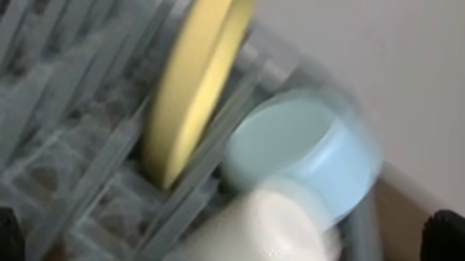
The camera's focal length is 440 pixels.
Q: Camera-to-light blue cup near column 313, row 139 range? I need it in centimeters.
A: ~31 centimetres
